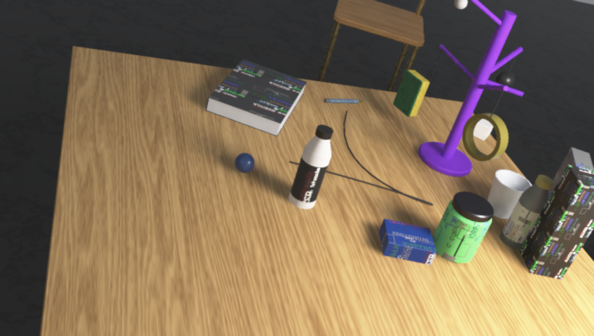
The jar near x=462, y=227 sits 1.21 meters from the camera.
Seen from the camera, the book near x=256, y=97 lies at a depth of 1.52 meters.
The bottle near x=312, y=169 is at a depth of 1.22 meters.
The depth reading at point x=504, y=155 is 1.68 meters.
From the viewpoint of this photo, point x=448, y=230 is 1.23 meters away.
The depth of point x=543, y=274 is 1.29 meters.
